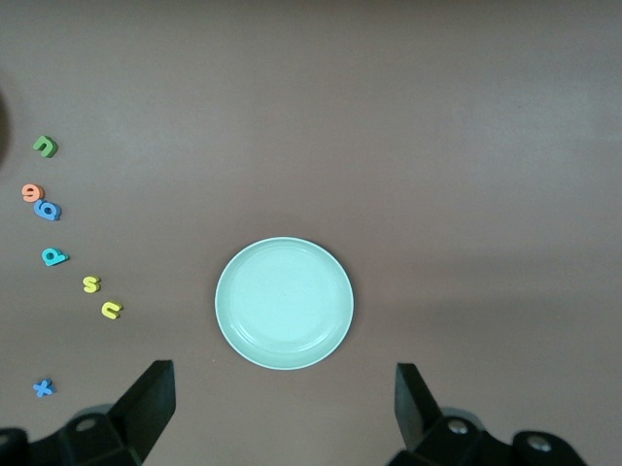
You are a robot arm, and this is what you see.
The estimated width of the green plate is 20.1cm.
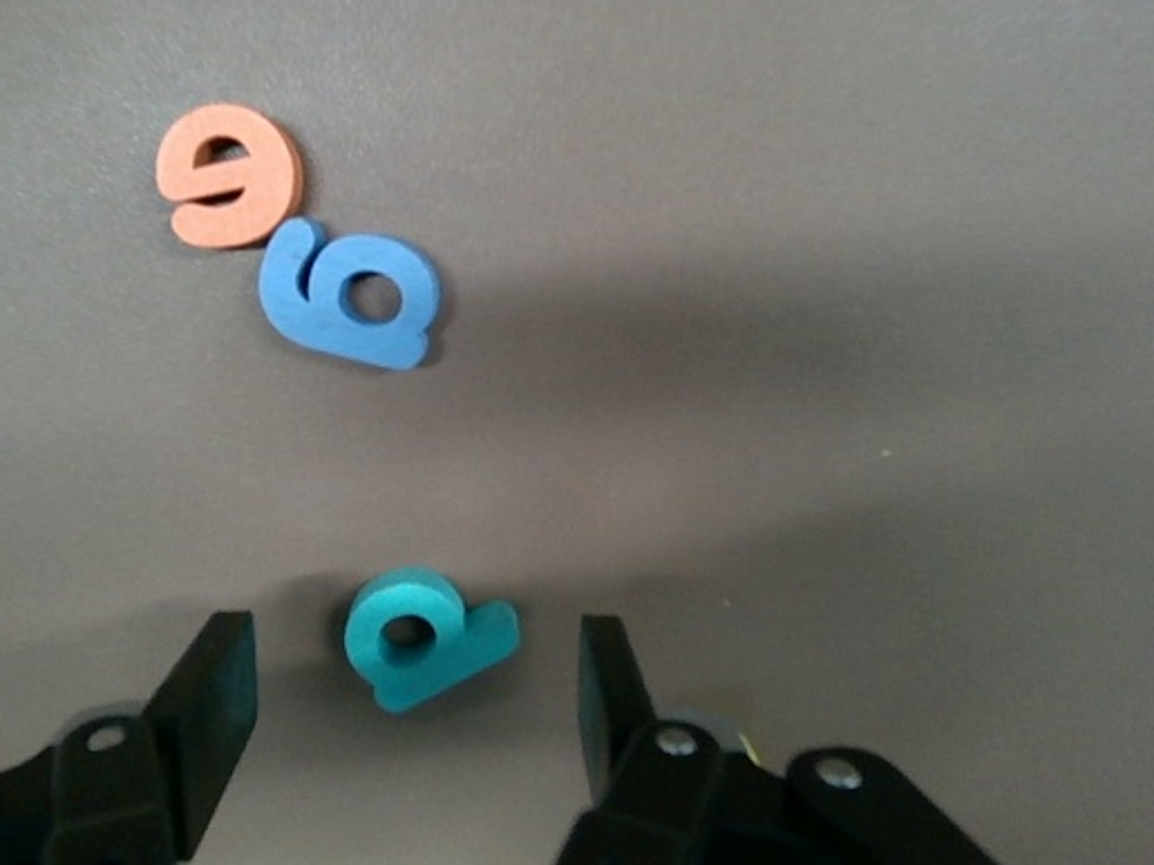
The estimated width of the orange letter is 2.8cm.
